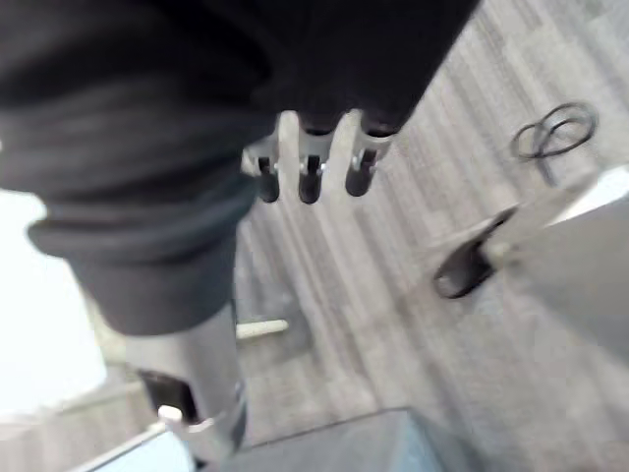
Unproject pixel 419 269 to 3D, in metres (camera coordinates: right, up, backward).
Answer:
(0.206, -0.041, -0.538)

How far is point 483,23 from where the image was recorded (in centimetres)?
53.8

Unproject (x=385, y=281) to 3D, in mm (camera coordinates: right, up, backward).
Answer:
(150, -65, -557)

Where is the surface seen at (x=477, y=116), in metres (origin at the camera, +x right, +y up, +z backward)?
(0.305, 0.233, -0.526)

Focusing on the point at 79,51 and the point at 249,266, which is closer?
the point at 79,51

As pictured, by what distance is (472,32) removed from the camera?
543mm

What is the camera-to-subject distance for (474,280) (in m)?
0.496

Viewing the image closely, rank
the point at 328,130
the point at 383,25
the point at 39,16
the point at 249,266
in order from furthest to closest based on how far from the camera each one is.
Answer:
the point at 249,266, the point at 328,130, the point at 383,25, the point at 39,16

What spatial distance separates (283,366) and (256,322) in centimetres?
10.8

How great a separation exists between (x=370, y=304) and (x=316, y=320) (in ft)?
0.365

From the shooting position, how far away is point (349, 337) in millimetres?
571

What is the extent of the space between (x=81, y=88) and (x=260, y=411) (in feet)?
2.258

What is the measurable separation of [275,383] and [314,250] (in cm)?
28.6

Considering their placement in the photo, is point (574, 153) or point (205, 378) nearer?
point (205, 378)

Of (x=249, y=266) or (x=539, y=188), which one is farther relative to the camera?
(x=249, y=266)

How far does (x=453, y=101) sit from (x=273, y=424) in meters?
0.717

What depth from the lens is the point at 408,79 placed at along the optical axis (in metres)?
0.073

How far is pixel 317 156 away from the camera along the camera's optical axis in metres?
0.156

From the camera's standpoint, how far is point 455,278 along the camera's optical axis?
50.7 centimetres

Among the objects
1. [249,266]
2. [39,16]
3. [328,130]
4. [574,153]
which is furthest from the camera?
[249,266]

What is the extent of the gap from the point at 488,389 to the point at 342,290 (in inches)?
11.46

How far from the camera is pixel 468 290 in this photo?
0.504 meters

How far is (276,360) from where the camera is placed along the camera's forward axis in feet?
2.021
